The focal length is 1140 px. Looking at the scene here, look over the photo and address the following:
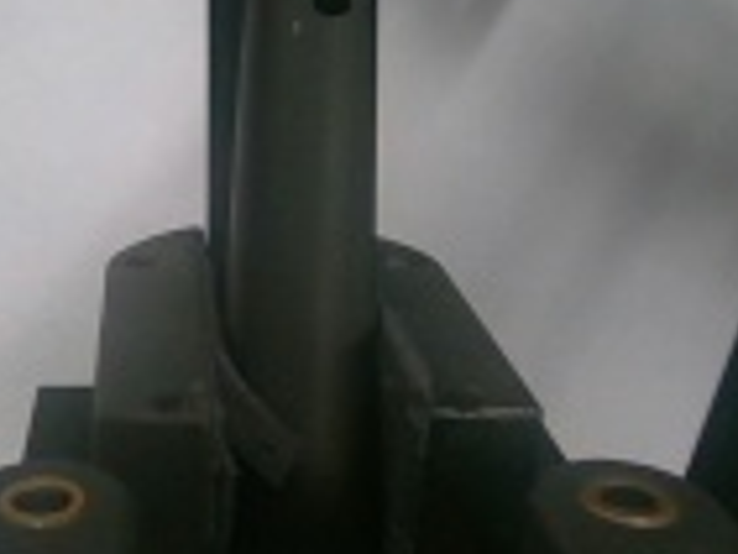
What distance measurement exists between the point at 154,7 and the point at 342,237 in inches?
9.08

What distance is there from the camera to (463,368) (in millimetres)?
91

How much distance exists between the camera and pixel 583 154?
1.194 feet

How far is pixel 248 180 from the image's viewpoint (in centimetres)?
10.2

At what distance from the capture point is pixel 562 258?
1.136 ft

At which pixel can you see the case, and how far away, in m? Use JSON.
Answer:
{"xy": [300, 133], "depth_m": 0.102}

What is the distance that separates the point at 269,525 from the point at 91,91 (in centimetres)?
22.2

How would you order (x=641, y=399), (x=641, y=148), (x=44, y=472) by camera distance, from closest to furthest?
(x=44, y=472) → (x=641, y=399) → (x=641, y=148)

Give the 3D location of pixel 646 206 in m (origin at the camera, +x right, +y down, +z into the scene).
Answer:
(0.081, -0.021, 0.368)

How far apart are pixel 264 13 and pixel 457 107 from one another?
0.812ft

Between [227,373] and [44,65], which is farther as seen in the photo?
[44,65]

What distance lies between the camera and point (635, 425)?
0.336 meters

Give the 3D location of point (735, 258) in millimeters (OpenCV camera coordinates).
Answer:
(110, -5, 378)

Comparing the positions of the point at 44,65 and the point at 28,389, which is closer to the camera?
the point at 28,389

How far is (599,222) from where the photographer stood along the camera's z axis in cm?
35.7

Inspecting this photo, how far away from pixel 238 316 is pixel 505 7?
29.0 cm

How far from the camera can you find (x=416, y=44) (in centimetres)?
35.0

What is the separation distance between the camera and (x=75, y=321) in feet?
0.883
